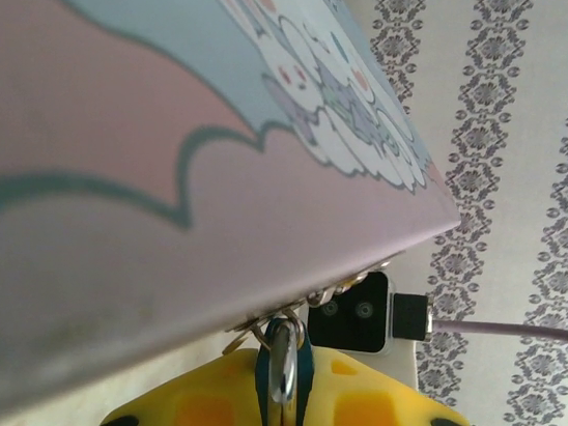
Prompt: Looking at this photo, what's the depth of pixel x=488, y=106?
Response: The depth is 22.0 in.

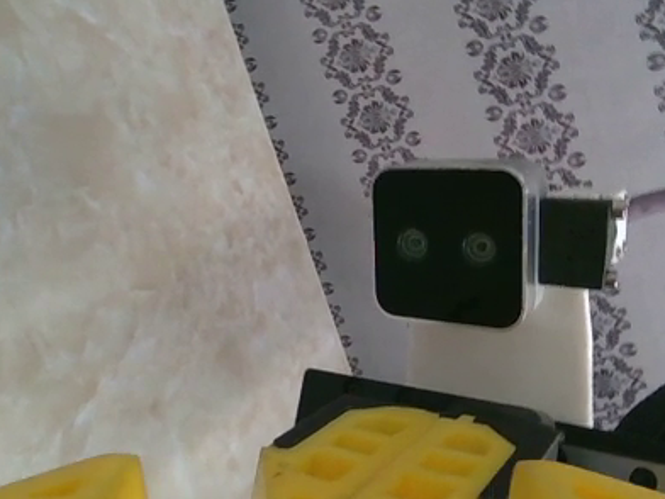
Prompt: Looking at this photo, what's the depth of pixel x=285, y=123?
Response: The depth is 26.1 in.

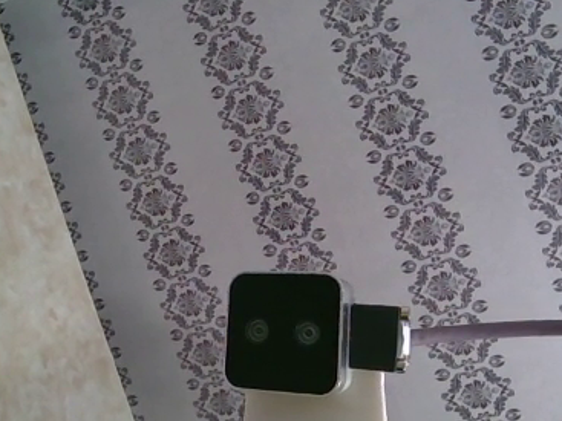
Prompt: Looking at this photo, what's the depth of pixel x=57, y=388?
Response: The depth is 19.2 in.

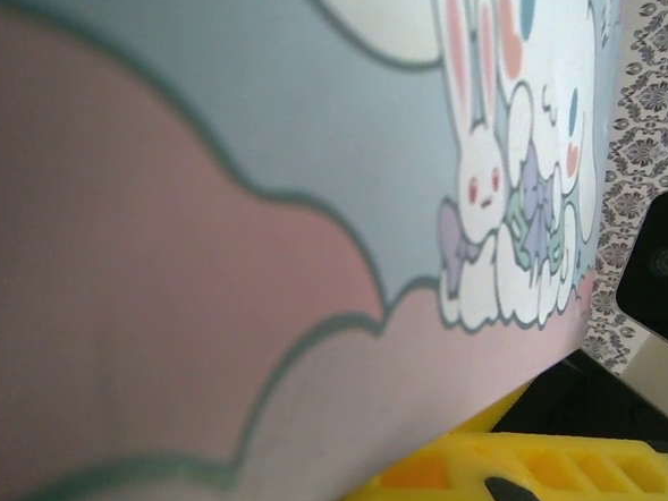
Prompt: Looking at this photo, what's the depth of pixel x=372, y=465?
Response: The depth is 2.5 in.

